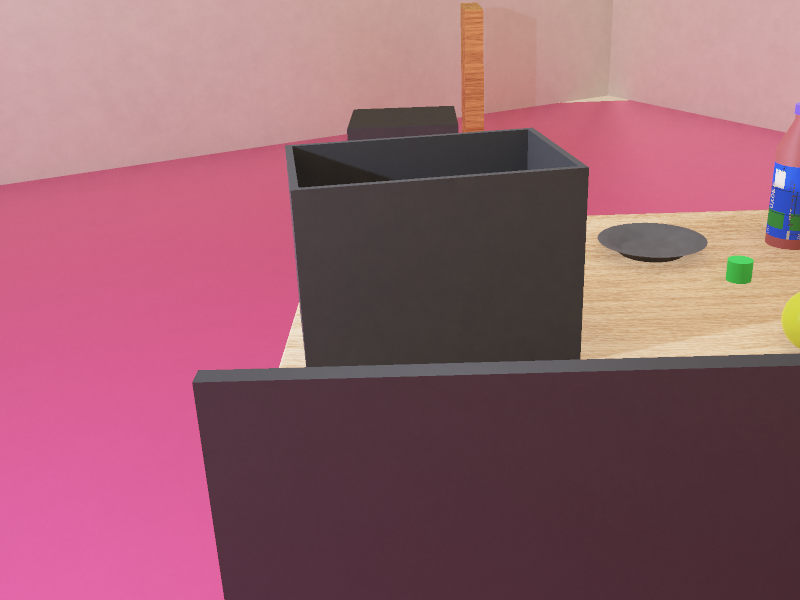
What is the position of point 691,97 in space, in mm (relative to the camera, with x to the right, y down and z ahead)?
(1686, -1171, 5085)

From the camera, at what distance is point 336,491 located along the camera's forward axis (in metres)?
0.699

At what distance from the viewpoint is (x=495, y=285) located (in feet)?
3.021

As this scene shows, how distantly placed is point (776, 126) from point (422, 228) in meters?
4.283

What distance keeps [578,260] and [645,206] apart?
2700 mm

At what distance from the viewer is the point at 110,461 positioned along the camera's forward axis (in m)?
1.932

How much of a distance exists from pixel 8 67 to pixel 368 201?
12.362 feet

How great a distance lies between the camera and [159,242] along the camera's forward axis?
10.861 ft

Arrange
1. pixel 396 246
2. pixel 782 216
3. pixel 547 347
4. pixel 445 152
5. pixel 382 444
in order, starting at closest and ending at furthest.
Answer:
pixel 382 444, pixel 396 246, pixel 547 347, pixel 445 152, pixel 782 216

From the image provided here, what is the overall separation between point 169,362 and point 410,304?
1596 mm

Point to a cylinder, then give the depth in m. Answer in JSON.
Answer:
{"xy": [739, 269], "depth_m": 1.152}

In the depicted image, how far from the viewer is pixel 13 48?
4030mm

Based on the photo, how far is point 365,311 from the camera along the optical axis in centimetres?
91.0

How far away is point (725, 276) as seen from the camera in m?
1.186

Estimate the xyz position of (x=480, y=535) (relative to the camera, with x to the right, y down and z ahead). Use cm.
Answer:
(6.5, 19.1, 71.4)

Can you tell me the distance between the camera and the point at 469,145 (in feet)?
3.469

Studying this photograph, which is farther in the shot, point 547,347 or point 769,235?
point 769,235

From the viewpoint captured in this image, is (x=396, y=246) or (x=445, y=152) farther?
(x=445, y=152)
